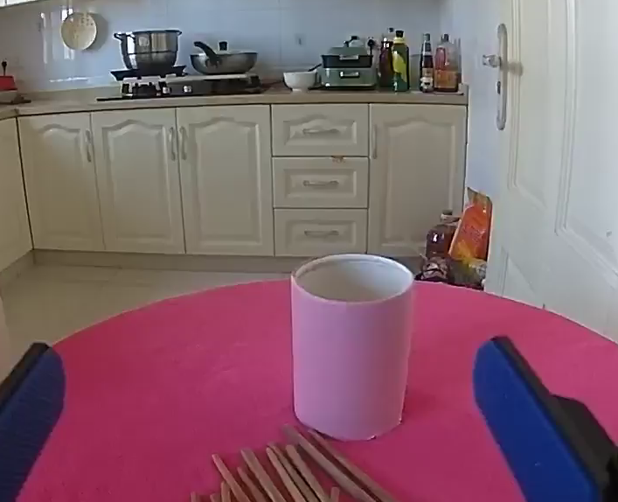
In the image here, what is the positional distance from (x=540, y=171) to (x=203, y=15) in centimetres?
209.1

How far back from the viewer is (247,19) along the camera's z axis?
2.505m

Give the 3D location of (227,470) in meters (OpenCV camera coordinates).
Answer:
(-0.050, 0.144, 0.329)

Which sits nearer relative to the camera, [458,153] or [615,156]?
[615,156]

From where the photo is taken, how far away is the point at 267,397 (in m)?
0.411

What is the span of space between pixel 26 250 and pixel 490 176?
213.5cm

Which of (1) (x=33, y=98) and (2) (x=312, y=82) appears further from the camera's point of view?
(1) (x=33, y=98)

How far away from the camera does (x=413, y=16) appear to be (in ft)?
7.983

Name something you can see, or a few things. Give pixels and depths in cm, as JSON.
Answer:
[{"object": "pink cup", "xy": [352, 346], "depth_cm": 33.5}, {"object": "pink table", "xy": [123, 401], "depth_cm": 39.4}]

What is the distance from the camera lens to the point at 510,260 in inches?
46.94

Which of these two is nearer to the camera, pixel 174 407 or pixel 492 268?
pixel 174 407

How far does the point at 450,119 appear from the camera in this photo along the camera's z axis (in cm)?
216.6

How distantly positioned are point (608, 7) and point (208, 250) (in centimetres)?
205.3

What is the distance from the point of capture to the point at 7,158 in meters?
2.186

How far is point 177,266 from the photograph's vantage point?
2466mm

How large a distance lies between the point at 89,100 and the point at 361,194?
131.9cm

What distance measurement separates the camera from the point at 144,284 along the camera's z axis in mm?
2327

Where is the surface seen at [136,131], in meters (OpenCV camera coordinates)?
(-0.756, -0.520, 2.248)
